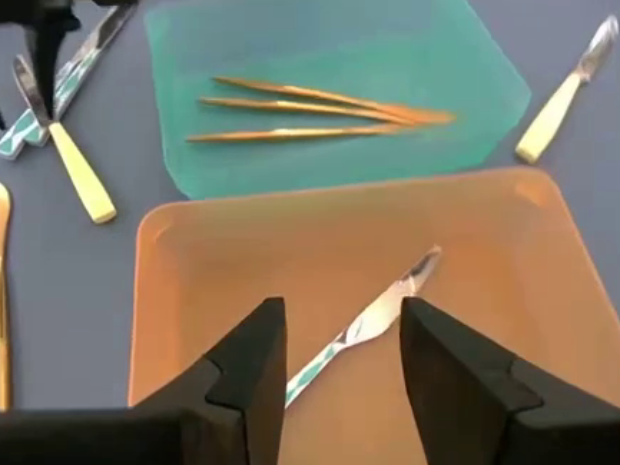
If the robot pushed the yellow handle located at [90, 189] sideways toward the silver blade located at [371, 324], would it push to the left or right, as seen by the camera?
Right
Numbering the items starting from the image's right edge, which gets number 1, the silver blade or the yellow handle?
The silver blade
